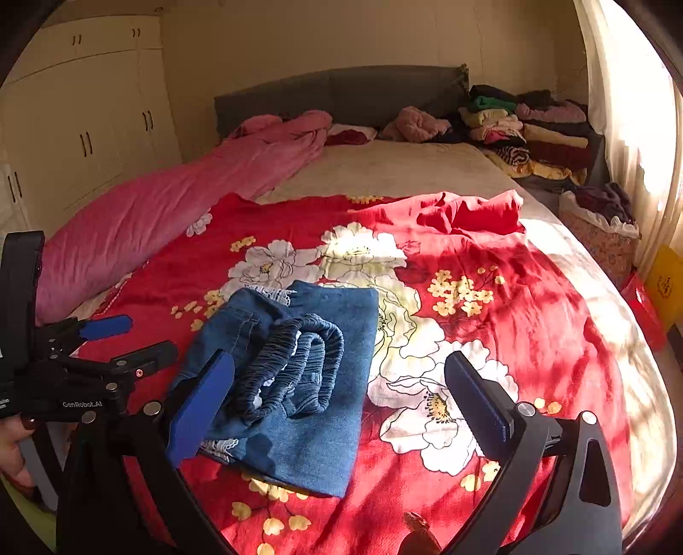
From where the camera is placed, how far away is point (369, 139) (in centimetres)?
157.5

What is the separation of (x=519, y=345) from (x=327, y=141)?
166.8 centimetres

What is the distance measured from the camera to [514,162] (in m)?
1.155

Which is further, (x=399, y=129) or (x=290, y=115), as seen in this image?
(x=290, y=115)

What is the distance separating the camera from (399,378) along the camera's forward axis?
232 mm

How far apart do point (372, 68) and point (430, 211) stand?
73.14 inches

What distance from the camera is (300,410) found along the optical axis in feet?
0.648

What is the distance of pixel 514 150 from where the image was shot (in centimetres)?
113.5

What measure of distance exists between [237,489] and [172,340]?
0.231 meters

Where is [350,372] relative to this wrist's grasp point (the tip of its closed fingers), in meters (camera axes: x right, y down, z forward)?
(0.009, 0.048, 0.102)

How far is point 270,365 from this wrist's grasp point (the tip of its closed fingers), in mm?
97

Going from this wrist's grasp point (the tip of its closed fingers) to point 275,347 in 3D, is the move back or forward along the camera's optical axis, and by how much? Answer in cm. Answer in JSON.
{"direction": "forward", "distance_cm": 8.7}

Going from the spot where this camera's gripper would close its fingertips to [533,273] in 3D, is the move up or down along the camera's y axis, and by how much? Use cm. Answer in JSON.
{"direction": "up", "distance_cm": 4.7}

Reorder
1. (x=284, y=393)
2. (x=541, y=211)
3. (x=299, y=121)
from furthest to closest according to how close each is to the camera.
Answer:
(x=299, y=121), (x=541, y=211), (x=284, y=393)

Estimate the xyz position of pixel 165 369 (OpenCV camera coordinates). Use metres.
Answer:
(-0.222, 0.114, 0.268)

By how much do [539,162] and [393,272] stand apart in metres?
1.541

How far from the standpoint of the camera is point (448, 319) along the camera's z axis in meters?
0.296

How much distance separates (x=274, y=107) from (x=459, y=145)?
1477 millimetres

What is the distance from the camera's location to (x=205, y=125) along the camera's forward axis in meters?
2.078

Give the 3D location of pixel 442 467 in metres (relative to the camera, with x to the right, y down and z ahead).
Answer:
(0.084, 0.153, 0.161)

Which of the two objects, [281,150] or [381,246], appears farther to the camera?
[281,150]

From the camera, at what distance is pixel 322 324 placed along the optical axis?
23.9cm

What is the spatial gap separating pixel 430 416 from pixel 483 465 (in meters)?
0.070

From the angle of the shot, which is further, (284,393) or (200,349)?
(200,349)

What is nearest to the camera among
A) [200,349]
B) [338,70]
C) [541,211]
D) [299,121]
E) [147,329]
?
[200,349]

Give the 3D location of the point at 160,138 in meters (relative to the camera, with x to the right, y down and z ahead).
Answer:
(-1.861, -1.485, 1.953)

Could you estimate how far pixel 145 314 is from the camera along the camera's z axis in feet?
1.203
